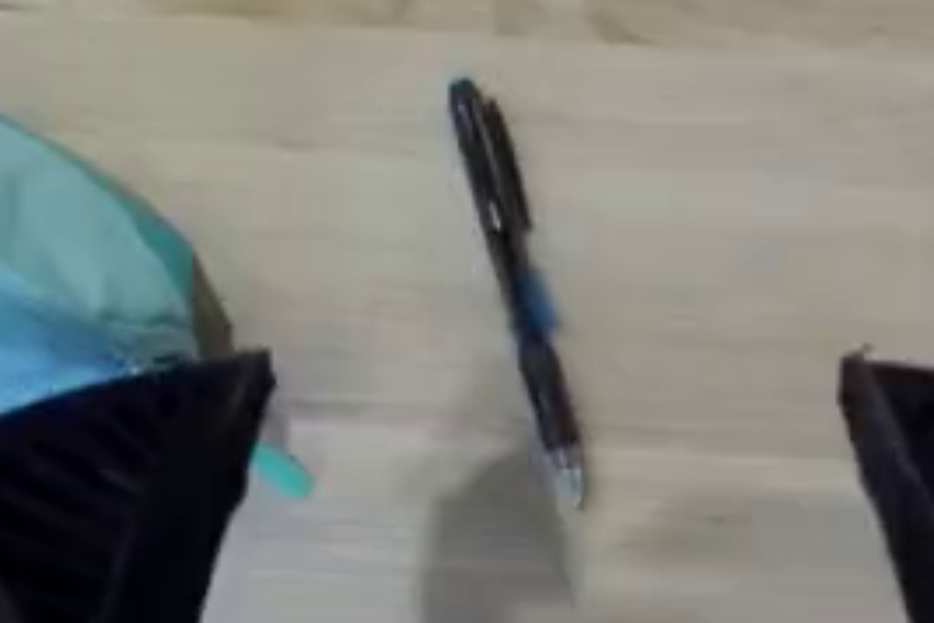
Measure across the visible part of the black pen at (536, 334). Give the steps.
True span: about 14.5 cm
Edges: (467, 80), (583, 505)
Apparent span = sqrt((583 - 467)^2 + (505 - 80)^2) = 441 px
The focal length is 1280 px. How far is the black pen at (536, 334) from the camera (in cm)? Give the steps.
Distance from the camera = focal length * true span / apparent span = 1280 * 14.5 / 441 = 42.1 cm
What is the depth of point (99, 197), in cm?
39.3
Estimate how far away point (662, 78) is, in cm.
43.7
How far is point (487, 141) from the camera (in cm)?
42.5
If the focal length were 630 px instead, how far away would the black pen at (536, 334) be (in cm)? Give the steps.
Distance from the camera = focal length * true span / apparent span = 630 * 14.5 / 441 = 20.7 cm
